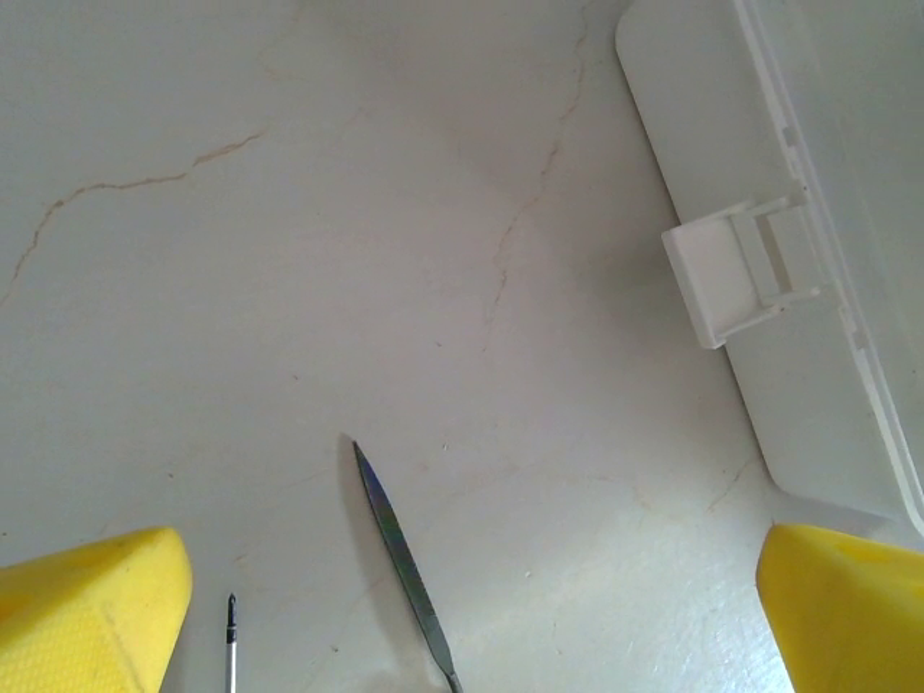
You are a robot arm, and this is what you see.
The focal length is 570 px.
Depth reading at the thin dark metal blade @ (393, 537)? 8.2 in
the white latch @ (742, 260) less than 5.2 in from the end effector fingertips no
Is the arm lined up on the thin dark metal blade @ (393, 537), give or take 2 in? no
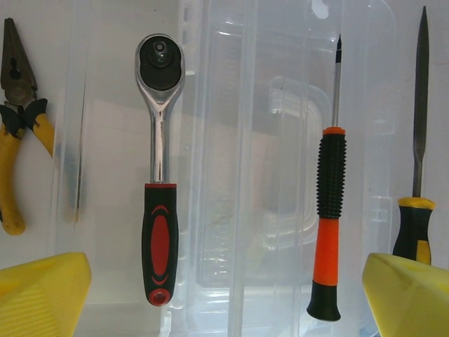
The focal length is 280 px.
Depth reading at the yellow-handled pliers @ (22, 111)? 8.1 in
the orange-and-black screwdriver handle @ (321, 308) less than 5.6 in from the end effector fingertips yes
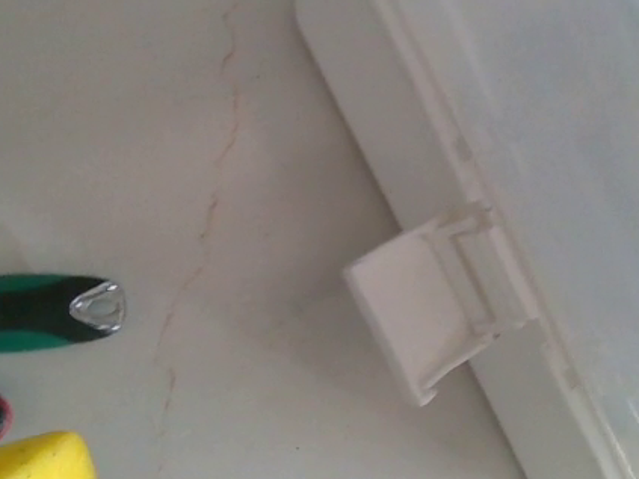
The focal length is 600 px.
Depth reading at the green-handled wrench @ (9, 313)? 6.9 in
